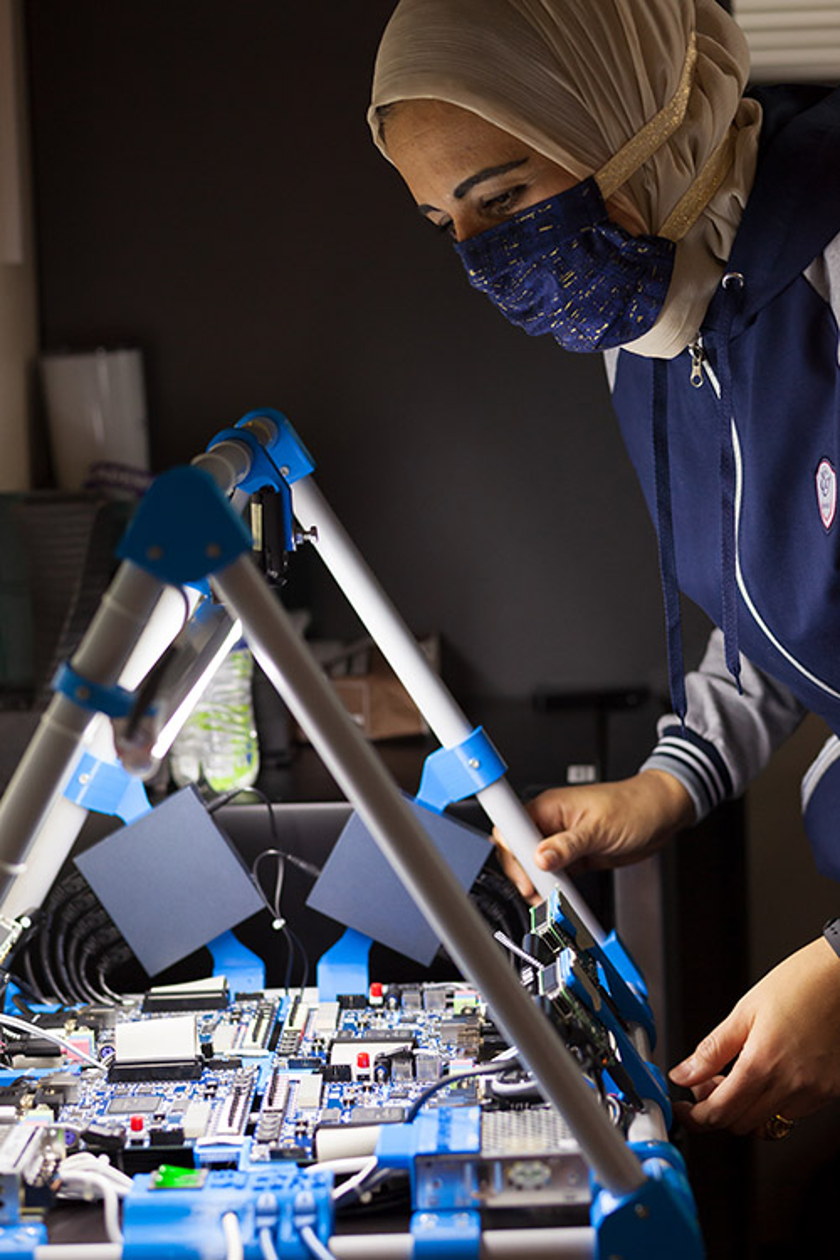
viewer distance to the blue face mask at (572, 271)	1.39 meters
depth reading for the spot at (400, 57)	1.35 meters
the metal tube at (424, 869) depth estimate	1.08 meters
